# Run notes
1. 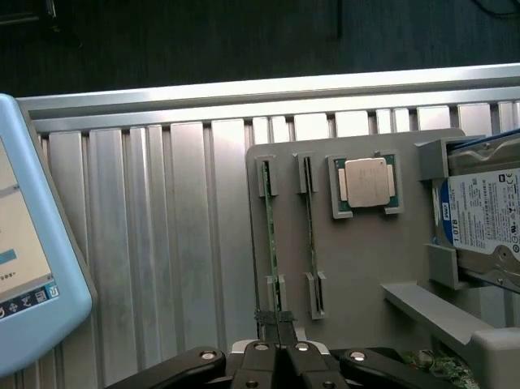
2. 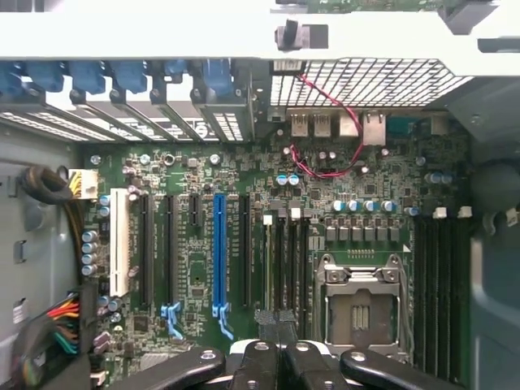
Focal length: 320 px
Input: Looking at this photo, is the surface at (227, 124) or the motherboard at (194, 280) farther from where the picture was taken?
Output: the motherboard at (194, 280)
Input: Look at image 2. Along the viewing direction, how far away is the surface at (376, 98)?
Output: 214 mm
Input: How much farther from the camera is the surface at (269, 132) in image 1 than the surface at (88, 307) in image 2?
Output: 56 mm
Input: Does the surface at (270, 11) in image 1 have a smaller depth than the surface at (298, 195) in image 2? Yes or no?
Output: no
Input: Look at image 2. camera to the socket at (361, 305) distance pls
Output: 266 mm
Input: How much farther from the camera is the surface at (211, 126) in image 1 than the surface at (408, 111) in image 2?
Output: 72 mm
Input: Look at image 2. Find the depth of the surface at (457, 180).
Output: 269 mm
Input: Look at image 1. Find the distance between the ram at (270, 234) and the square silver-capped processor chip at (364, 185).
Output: 95 mm
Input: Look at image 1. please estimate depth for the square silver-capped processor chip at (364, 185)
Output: 285 mm
